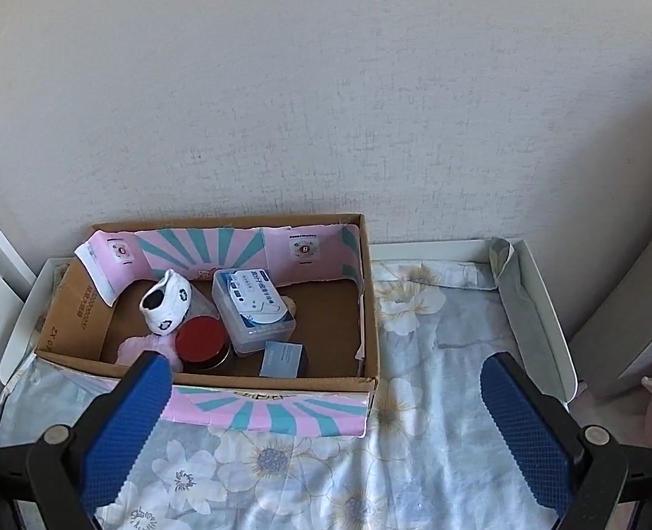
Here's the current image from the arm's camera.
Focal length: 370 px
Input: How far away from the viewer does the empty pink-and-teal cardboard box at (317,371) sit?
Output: I don't see any empty pink-and-teal cardboard box in this image.
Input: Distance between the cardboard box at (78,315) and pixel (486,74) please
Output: A string stretched from the cardboard box at (78,315) to pixel (486,74) would measure 47.4 cm.
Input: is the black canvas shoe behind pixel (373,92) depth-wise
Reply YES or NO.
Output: I can't answer that: there isn't a black canvas shoe in the photo.
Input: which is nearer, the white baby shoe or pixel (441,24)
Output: Out of the white baby shoe and pixel (441,24), closest to the camera is pixel (441,24).
